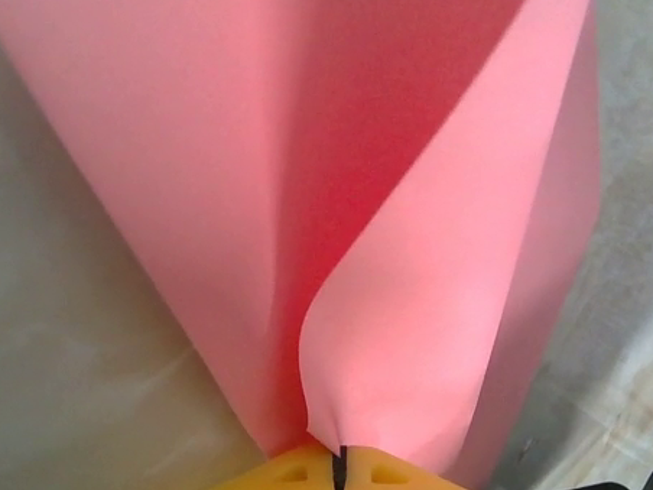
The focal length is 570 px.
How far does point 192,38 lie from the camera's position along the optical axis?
6.3 centimetres

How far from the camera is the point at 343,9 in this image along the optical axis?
0.245 feet

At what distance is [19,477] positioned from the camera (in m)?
0.068

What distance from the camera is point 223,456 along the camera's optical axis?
0.088m

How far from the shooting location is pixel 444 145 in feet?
0.291

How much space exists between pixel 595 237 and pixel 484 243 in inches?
2.57

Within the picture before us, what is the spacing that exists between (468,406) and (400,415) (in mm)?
23

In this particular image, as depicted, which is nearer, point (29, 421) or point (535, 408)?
point (29, 421)

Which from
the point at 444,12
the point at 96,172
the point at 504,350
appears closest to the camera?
the point at 96,172

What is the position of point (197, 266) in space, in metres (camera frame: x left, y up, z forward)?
(0.017, -0.003, 0.073)

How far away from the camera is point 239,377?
8.4 cm

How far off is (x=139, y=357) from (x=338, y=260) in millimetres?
31

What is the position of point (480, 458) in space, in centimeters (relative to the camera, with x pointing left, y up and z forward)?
(-4.2, -5.8, 15.0)

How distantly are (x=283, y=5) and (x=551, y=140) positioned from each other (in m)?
0.071

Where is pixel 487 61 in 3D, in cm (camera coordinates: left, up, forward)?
(-2.5, 2.8, 8.8)

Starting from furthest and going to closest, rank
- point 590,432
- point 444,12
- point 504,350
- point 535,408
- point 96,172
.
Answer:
point 590,432, point 535,408, point 504,350, point 444,12, point 96,172

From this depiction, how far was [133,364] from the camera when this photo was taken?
0.073m

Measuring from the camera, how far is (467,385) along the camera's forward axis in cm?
11.3

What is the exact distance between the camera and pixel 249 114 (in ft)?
0.233

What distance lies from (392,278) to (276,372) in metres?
0.024

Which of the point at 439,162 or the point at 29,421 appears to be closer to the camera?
the point at 29,421

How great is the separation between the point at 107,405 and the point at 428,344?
2.16 inches

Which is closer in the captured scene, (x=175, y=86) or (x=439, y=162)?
(x=175, y=86)
